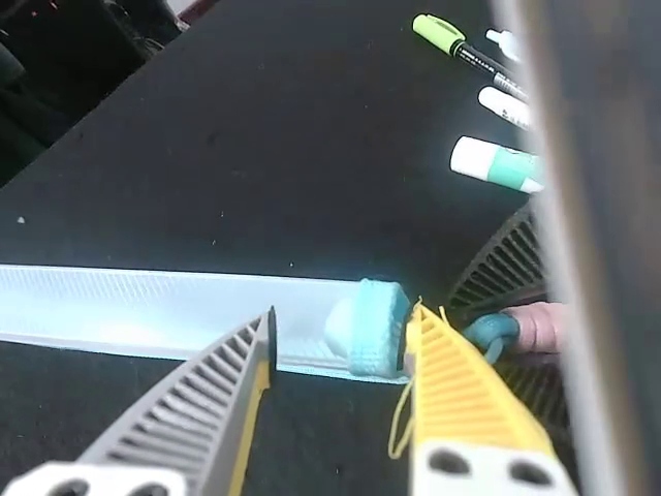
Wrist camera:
Pixel (289, 62) lies at roughly 38 cm from the camera.
The camera is separated from pixel (209, 471) by 8 cm.
Out of pixel (254, 157) and pixel (234, 376), closest to the camera is pixel (234, 376).
The photo places pixel (301, 389) at a depth of 25 cm.
How much farther pixel (279, 178) is than pixel (155, 453) from the camera: 25 cm.
